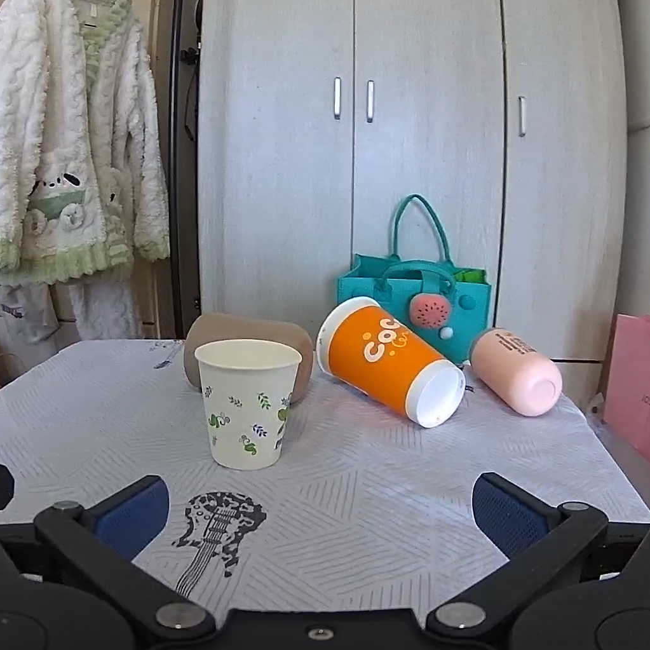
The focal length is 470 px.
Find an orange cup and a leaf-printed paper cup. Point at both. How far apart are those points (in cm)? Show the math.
Orange cup: pixel (364, 345), depth ≈ 42.7 cm
Leaf-printed paper cup: pixel (248, 377), depth ≈ 30.0 cm
Gap in the image plane ≈ 9.1 cm
Depth gap = 42.7 - 30.0 = 12.7 cm
Distance = √(gap in the image plane² + depth gap²) = √(9.1² + 12.7²) = 15.6 cm
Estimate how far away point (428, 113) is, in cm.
92.5
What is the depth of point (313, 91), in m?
0.919
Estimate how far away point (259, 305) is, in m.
1.097
